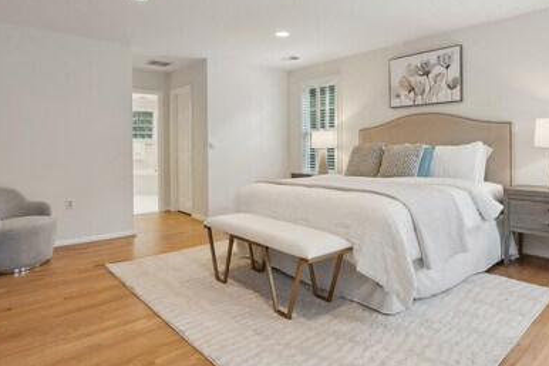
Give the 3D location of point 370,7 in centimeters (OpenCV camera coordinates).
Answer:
(92, -167, 342)

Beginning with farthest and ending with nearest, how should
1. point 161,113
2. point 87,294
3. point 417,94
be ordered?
point 161,113, point 417,94, point 87,294

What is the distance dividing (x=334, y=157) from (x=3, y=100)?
404cm

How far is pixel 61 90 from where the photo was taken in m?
4.42

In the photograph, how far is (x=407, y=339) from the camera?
2.20 meters

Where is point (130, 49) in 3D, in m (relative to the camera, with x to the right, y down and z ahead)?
(-1.80, -1.71, 4.82)

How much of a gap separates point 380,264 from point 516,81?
2.64m

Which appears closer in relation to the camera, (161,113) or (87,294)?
(87,294)

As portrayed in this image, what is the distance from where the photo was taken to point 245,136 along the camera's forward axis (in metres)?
6.03

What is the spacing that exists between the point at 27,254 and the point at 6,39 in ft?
7.38

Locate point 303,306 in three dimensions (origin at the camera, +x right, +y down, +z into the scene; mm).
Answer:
(214, 837, 2700)

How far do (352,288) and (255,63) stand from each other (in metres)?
4.18

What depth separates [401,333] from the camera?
2268 millimetres

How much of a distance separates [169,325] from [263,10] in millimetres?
2804

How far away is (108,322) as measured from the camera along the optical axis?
2.64m

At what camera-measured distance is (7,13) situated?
148 inches

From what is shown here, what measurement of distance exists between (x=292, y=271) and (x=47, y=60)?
3.54 m

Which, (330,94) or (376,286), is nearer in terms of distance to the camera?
(376,286)

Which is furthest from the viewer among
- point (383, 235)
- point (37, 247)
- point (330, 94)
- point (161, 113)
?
point (161, 113)

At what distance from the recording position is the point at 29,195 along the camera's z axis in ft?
14.2

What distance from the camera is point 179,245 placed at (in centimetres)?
445

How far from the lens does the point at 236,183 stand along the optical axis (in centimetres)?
601

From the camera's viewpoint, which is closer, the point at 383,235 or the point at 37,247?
the point at 383,235
